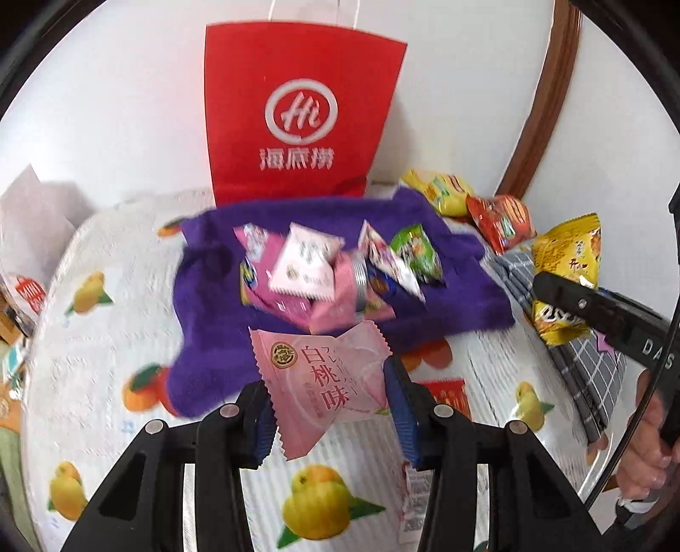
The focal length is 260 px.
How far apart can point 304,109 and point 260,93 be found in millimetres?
57

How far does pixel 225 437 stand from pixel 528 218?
606 mm

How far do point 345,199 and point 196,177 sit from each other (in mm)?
269

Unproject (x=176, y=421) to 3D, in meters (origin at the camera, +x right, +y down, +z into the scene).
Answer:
(-0.133, 0.106, 0.170)

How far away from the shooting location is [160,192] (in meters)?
0.368

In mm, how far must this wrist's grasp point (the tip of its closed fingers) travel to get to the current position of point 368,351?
19

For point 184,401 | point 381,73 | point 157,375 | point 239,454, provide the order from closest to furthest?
point 239,454 < point 184,401 < point 157,375 < point 381,73

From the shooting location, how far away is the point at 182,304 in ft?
0.668

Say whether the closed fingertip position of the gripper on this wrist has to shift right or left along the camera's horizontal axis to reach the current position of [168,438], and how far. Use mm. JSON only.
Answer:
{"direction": "left", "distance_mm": 52}

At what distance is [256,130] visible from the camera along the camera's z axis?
0.840ft

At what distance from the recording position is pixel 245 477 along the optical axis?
0.155 m

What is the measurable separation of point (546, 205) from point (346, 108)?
58.2 centimetres

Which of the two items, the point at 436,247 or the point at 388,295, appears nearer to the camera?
the point at 388,295

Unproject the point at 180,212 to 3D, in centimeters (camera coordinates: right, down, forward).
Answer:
(-24.1, -12.8, 34.3)

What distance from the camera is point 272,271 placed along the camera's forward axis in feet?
0.713

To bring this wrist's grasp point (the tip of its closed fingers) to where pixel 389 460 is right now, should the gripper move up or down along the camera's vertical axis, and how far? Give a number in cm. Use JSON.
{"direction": "down", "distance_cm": 10.1}

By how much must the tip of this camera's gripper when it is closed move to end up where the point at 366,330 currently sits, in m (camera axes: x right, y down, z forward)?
(0.017, -0.016, 0.005)

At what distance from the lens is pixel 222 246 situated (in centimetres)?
28.2

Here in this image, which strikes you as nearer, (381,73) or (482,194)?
(381,73)

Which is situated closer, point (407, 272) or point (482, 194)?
point (407, 272)

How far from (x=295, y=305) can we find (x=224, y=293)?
80 millimetres

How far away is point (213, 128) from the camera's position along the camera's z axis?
237 mm

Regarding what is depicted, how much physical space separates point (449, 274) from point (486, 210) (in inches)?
7.27

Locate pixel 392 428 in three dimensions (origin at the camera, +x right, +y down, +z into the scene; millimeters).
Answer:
(49, 115, 199)

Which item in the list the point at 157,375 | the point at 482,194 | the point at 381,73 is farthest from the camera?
the point at 482,194

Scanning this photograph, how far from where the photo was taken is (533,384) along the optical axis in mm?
240

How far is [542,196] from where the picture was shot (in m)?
0.487
